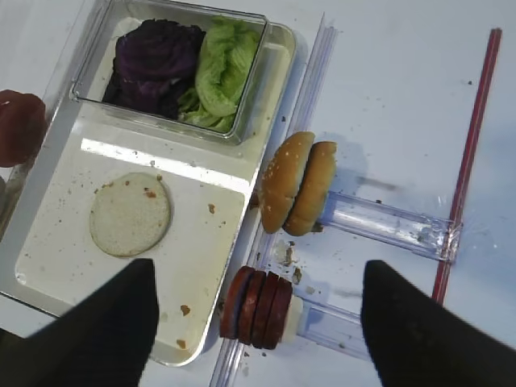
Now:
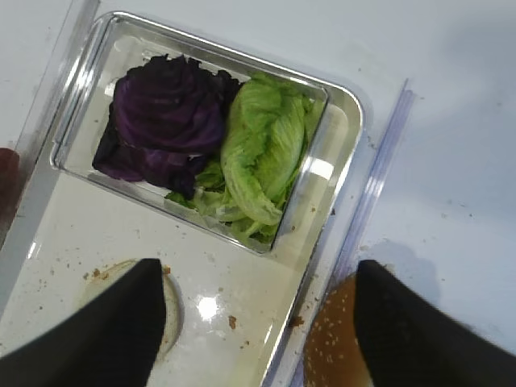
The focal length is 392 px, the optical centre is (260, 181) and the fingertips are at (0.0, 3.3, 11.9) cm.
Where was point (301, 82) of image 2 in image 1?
[250, 21]
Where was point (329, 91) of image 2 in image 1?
[270, 26]
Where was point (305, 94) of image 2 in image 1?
[253, 30]
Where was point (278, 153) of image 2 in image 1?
[236, 72]
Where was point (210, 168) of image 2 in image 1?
[188, 92]
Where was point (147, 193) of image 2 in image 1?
[143, 115]
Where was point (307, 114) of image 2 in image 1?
[256, 44]
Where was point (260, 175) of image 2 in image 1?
[224, 90]
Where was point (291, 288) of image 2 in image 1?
[253, 175]
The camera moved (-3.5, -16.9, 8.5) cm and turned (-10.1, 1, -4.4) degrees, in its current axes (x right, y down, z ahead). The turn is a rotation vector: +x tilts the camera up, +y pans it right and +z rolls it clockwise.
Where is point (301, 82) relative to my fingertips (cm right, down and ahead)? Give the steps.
Match in image 1: (250, 21)
Lens distortion: small
Without the rotation = (250, 21) rotated by (10.1, -1, 4.4) degrees = (258, -67)
Parallax in y = -67 - 82 = -149 px
Pixels from centre = -67 - 181 = -248 px
Depth = (focal length × move down - pixels from centre × move ahead) / parallax = (392 × (-16.9) - (-248) × 8.5) / (-149) = (-6624.8 - (-2108)) / (-149) = -4516.8 / (-149) = 30.3 cm
Right of the camera = (x - centre x) × depth / focal length = (301 - 260) × 30.3 / 392 = 3.2 cm
Down from the camera = (y - centre y) × depth / focal length = (82 - 181) × 30.3 / 392 = -7.7 cm
Offset = (right, down, depth) - fingertips = (3.2, -7.7, 30.3) - (0.0, 3.3, 11.9) = (3.2, -11.0, 18.4) cm
Between the fingers? no
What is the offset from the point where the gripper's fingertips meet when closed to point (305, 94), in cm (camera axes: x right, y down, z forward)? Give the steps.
Match in image 1: (253, 30)
Lens distortion: small
Without the rotation = (253, 30) rotated by (10.1, -1, 4.4) degrees = (261, -56)
Parallax in y = -56 - 94 = -150 px
Pixels from centre = -56 - 181 = -237 px
Depth = (focal length × move down - pixels from centre × move ahead) / parallax = (392 × (-16.9) - (-237) × 8.5) / (-150) = (-6624.8 - (-2014.5)) / (-150) = -4610.3 / (-150) = 30.7 cm
Right of the camera = (x - centre x) × depth / focal length = (305 - 260) × 30.7 / 392 = 3.5 cm
Down from the camera = (y - centre y) × depth / focal length = (94 - 181) × 30.7 / 392 = -6.8 cm
Offset = (right, down, depth) - fingertips = (3.5, -6.8, 30.7) - (0.0, 3.3, 11.9) = (3.5, -10.1, 18.8) cm
Between the fingers? no
